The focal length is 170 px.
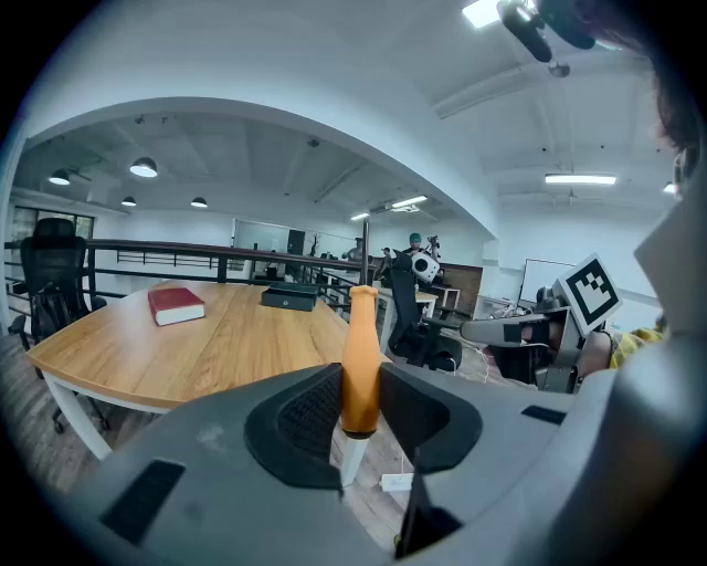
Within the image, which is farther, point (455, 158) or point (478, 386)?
point (455, 158)

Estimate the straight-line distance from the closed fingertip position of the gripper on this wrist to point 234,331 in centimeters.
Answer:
51.6

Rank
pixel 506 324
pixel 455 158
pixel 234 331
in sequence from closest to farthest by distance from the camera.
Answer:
1. pixel 506 324
2. pixel 234 331
3. pixel 455 158

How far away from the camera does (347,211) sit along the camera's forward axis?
633.6 centimetres

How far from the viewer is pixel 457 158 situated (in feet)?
6.86

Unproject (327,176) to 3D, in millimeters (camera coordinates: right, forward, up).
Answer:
(-833, 4255, 3023)

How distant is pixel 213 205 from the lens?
4019mm

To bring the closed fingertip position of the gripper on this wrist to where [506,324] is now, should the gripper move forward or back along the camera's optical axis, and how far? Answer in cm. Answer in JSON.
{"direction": "forward", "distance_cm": 3.6}

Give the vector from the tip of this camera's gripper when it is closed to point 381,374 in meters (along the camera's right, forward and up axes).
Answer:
(0.008, -0.014, -0.004)

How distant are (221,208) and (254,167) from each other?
1.71 metres

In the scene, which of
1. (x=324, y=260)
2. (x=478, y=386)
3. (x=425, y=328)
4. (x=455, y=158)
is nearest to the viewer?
(x=478, y=386)

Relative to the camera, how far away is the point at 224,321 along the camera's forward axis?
0.48 m

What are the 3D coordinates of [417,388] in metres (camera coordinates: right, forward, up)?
(0.026, 0.064, -0.046)

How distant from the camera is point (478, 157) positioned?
2.22 metres

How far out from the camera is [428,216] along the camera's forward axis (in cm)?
462.4

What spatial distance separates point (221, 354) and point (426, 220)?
5809 millimetres

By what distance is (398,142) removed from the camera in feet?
4.85

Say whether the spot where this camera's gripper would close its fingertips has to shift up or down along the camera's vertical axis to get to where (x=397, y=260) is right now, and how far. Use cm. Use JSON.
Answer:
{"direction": "up", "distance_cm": 22.9}

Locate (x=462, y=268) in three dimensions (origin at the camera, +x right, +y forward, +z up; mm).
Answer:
(2941, 4217, 404)

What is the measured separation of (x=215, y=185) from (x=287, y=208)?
2.54 m

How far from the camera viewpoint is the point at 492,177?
8.588 feet

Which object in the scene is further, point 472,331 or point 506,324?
point 472,331

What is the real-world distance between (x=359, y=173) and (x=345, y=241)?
2.98 meters

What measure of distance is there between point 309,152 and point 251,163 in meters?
1.88

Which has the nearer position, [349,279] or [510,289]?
[349,279]

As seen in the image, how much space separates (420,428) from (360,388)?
0.04 metres

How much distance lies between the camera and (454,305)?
431.0cm
